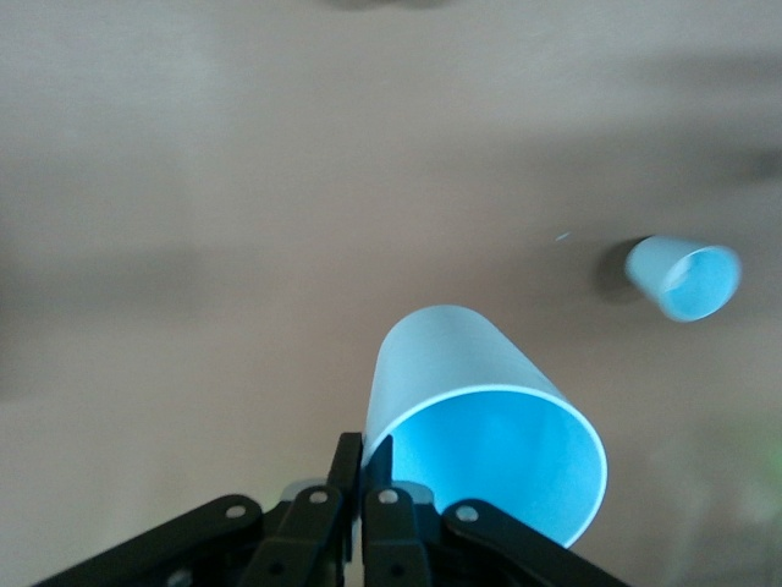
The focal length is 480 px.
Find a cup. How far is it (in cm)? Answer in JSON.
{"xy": [690, 278], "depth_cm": 49.4}
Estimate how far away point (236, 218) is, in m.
0.474
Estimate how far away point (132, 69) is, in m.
0.413
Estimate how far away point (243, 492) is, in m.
0.610
